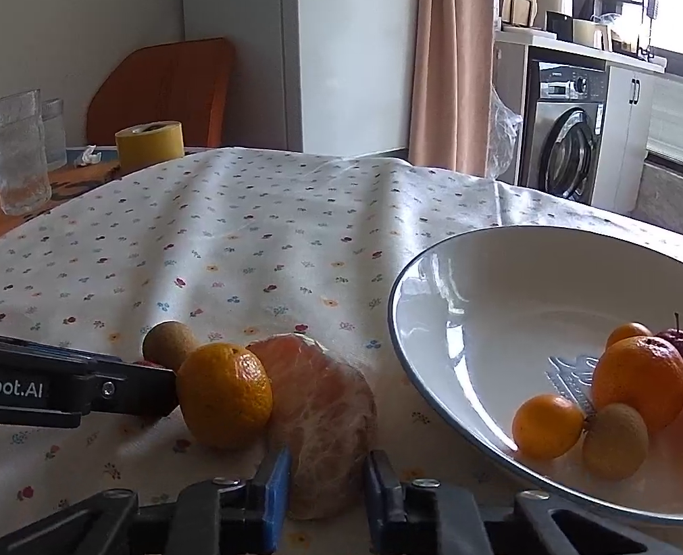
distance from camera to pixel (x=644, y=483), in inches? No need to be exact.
Its depth is about 6 in.
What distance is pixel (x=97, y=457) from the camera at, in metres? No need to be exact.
It's about 0.17 m away.
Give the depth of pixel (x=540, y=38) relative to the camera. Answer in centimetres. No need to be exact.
I'd say 139 cm.
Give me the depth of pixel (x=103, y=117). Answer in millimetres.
Pixel (x=103, y=117) sits about 1187 mm away.
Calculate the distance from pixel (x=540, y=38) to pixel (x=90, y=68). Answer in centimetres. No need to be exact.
I'd say 133 cm.
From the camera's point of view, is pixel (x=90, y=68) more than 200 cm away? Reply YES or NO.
NO
